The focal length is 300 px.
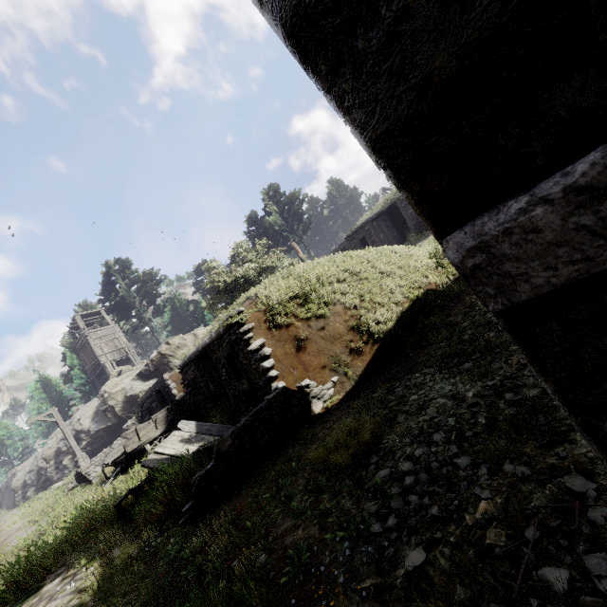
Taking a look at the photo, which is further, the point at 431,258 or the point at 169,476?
the point at 431,258

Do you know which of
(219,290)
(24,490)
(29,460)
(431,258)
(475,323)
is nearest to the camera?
(475,323)

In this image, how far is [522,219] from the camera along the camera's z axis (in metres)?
1.01

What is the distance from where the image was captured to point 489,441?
3189 mm

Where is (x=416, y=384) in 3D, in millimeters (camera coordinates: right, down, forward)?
(2003, 1433, 5363)

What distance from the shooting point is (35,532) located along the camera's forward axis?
9445 millimetres

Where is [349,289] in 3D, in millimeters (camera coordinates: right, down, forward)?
(1345, -402, 8875)

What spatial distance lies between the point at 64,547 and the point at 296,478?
6.26m

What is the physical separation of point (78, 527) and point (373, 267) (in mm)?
10228

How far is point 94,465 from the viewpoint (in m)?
16.9

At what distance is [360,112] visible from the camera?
1.27 m

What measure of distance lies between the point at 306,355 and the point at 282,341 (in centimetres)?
69

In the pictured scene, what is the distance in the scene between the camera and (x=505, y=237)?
1.06 m

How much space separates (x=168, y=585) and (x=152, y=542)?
1568 millimetres

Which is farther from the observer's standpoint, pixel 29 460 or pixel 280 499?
pixel 29 460

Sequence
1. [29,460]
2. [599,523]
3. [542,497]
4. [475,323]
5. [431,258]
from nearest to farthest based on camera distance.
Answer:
[599,523] < [542,497] < [475,323] < [431,258] < [29,460]

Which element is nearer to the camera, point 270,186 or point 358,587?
point 358,587

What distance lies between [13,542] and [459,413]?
1550 cm

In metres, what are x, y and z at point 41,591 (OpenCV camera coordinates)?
(-4.77, 5.23, 5.52)

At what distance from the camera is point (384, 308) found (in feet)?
27.7

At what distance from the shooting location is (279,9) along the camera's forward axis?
1.31 metres

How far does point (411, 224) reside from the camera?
18.6 m

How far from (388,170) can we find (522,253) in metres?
0.61
